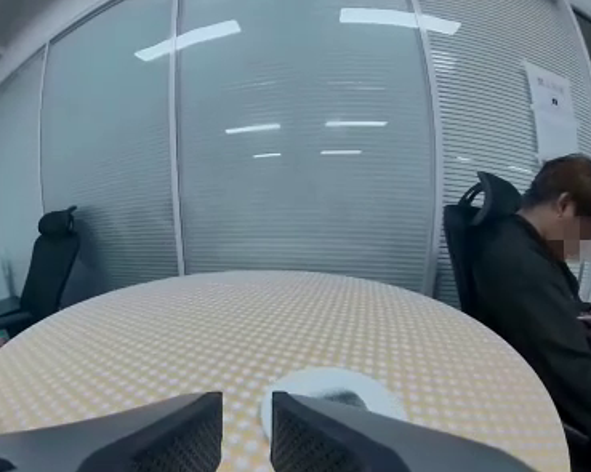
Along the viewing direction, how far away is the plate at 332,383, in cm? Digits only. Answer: 26.3
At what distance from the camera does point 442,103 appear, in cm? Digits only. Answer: 88.9
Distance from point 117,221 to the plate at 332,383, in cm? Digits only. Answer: 123.0
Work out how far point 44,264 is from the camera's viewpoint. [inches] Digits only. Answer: 33.3
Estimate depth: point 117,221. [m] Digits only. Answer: 1.019
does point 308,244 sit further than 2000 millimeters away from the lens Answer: No
